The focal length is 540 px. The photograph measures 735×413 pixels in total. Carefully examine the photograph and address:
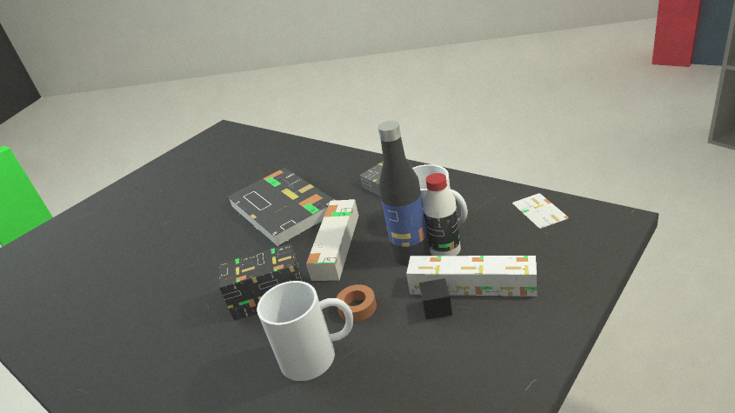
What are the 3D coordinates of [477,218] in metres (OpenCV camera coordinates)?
(0.186, 0.021, 0.925)

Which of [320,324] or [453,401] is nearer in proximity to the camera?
[453,401]

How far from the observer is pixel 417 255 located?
845mm

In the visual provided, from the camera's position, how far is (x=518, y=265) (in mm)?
751

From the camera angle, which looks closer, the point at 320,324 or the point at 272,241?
the point at 320,324

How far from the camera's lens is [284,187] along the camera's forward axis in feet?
3.54

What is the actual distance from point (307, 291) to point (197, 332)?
0.22 metres

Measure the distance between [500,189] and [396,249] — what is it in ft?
0.85

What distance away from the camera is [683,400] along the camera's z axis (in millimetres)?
1329

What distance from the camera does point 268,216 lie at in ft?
3.28

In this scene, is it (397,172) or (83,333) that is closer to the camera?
(397,172)

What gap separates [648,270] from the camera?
1700mm

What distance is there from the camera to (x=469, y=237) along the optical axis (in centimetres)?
88.7

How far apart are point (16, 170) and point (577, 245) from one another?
1735 millimetres

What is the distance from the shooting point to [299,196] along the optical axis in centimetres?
103.9

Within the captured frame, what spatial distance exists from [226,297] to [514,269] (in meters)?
0.41

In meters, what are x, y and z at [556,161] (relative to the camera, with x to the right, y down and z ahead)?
(0.797, -0.191, 2.306)
